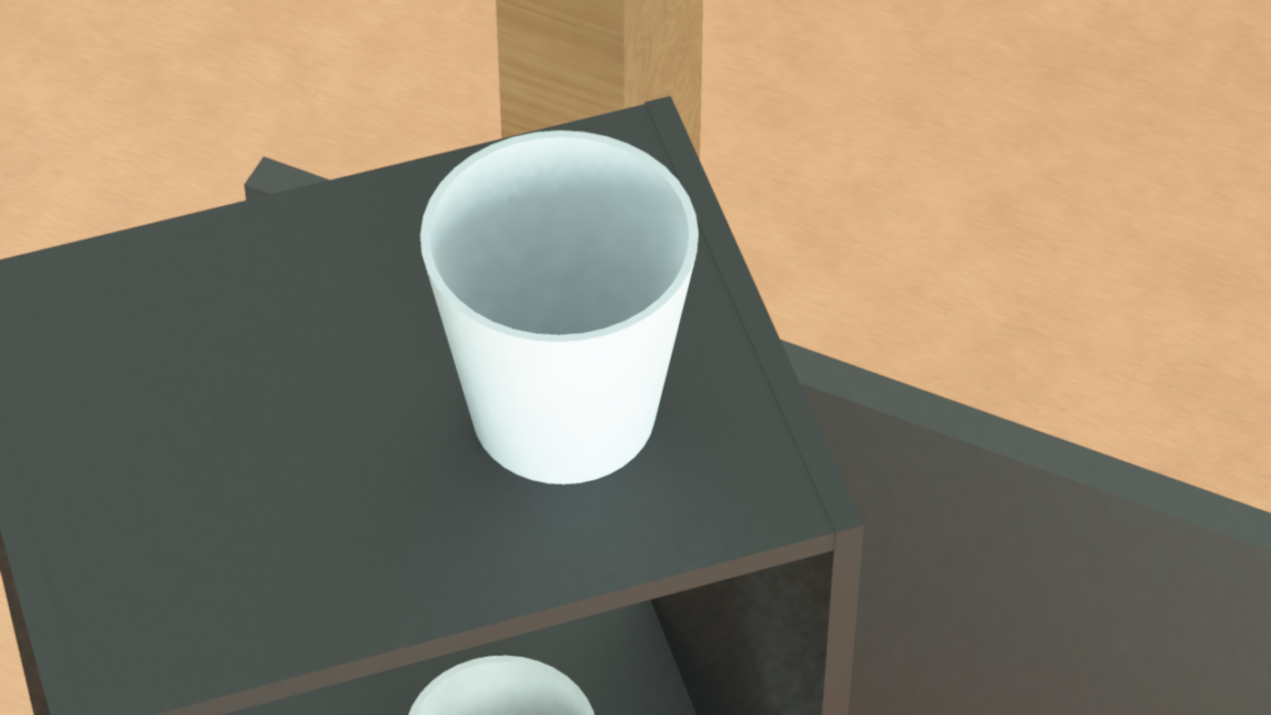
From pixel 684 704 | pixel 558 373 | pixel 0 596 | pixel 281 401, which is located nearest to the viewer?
pixel 558 373

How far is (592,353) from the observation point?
1195 mm

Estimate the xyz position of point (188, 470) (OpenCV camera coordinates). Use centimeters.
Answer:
(-15.3, 3.9, 127.2)

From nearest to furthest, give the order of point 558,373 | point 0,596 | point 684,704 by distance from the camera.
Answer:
point 558,373 < point 684,704 < point 0,596

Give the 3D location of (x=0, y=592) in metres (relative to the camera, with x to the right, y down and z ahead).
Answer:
(-0.496, 0.184, 2.893)

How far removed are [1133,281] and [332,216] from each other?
1824mm

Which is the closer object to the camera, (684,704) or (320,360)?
(320,360)

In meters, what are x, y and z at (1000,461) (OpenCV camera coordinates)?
(0.166, 0.047, 1.683)

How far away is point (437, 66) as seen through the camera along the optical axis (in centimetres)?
324.2

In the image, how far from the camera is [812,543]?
125.6 cm

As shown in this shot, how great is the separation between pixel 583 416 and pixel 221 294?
16.5 centimetres

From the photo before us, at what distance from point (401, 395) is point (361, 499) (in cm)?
4.7

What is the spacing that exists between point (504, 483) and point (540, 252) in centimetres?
8.0

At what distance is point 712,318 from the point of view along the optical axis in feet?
4.31

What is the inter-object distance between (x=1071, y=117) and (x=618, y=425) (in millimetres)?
2011

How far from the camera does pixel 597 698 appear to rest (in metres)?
1.58

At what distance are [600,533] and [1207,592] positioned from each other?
51.5cm

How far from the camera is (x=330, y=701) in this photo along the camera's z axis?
1.58 meters

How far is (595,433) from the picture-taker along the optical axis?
1241mm

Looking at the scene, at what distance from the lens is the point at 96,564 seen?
1.25 m

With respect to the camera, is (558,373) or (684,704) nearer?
(558,373)

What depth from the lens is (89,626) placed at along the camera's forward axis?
1231mm

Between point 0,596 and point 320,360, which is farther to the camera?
point 0,596
